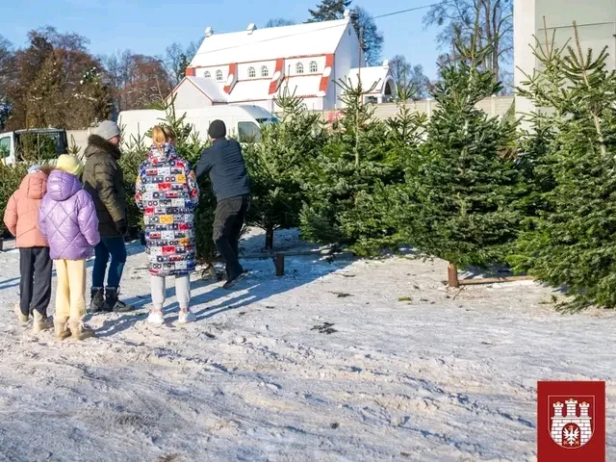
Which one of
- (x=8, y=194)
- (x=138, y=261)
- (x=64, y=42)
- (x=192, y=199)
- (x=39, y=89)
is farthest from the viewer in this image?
(x=64, y=42)

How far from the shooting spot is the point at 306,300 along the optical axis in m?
7.69

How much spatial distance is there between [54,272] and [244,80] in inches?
1997

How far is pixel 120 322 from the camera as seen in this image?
22.0ft

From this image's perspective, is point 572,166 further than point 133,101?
No

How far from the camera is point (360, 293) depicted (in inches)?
316

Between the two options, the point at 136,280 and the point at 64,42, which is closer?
the point at 136,280

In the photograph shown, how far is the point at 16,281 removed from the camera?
372 inches

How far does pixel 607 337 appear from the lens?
18.7 ft

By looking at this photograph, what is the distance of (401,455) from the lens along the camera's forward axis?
360 centimetres

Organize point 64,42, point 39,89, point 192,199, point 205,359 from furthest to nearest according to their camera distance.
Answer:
point 64,42 → point 39,89 → point 192,199 → point 205,359

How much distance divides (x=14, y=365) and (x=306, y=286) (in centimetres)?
382

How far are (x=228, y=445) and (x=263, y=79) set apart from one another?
5560 centimetres

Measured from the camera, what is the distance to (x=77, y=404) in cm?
448

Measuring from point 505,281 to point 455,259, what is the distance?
898 millimetres

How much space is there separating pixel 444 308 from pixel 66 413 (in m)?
3.98

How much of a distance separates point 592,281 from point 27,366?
15.8 feet

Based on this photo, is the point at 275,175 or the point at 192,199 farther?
the point at 275,175

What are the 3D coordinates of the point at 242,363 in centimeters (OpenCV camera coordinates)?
(-49, 98, 534)

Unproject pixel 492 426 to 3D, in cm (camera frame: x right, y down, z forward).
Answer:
(100, 106, 393)

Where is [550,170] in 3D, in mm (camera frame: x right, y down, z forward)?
(2587, -643, 7799)

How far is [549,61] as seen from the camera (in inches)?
352

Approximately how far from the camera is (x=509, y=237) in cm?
763
